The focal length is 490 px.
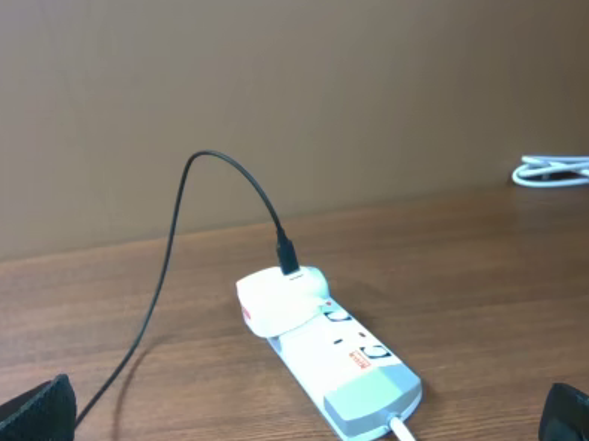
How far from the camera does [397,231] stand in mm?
560

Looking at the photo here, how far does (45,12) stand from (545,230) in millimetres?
590

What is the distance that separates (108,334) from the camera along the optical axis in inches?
18.01

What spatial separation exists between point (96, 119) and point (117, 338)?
276 millimetres

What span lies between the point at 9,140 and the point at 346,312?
461 millimetres

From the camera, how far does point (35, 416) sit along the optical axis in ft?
0.268

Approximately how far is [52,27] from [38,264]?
29.0 cm

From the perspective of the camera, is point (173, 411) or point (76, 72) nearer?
point (173, 411)

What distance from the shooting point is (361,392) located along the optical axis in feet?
1.016

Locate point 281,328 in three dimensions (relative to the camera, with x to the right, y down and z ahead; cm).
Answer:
(-1.0, 8.3, 36.9)

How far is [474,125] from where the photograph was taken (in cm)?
61.0

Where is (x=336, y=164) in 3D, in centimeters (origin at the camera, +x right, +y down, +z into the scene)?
(5.4, -7.2, 62.3)

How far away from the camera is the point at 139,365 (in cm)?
40.8

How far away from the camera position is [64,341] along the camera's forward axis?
458 mm

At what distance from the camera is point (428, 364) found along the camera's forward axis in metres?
0.357

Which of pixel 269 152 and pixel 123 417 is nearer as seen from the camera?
pixel 123 417

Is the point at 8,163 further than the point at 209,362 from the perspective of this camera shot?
Yes
